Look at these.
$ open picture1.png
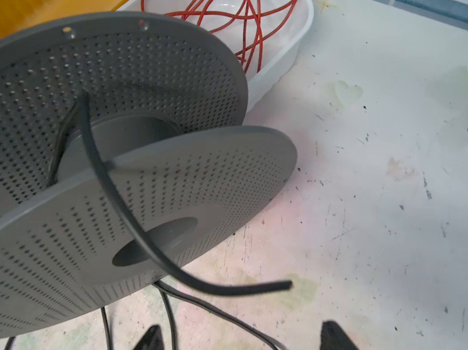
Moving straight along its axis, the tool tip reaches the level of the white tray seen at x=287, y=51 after 234 mm.
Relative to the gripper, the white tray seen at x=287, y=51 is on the right.
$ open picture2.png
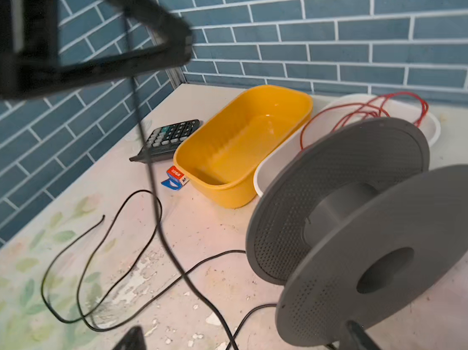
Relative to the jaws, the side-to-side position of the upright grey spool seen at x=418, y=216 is 124 mm to the right.
